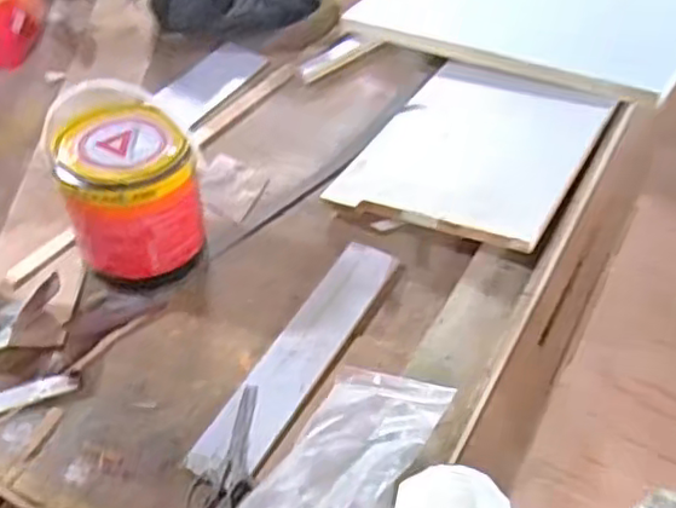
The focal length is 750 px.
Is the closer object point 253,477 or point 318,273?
point 253,477

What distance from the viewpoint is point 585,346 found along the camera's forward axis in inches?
32.77

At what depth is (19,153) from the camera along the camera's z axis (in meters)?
1.055

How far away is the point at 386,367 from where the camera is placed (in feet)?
2.709

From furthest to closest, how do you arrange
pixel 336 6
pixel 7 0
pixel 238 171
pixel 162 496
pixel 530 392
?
1. pixel 336 6
2. pixel 7 0
3. pixel 238 171
4. pixel 530 392
5. pixel 162 496

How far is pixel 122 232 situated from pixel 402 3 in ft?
2.380

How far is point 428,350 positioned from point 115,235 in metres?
0.364

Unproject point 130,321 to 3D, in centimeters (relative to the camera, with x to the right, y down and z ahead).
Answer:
(-23.5, 7.7, 86.1)

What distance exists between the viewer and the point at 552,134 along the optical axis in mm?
1002

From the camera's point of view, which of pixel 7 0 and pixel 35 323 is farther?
pixel 7 0

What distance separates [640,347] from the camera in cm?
82.5

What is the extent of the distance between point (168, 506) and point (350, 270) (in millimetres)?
350

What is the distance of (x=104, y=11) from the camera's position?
53.03 inches

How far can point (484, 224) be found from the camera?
900 millimetres

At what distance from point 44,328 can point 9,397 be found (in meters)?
0.089

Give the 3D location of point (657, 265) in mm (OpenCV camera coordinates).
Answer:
(396, 14, 909)

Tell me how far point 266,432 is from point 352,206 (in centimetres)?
32.9

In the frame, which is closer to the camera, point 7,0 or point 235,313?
point 235,313

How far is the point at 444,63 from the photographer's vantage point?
1196mm

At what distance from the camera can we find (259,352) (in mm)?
846

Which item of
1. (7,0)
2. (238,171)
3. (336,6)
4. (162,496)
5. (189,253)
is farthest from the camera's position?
(336,6)

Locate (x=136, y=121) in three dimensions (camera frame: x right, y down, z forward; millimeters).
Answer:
(-226, -148, 866)

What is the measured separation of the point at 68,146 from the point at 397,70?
559 mm
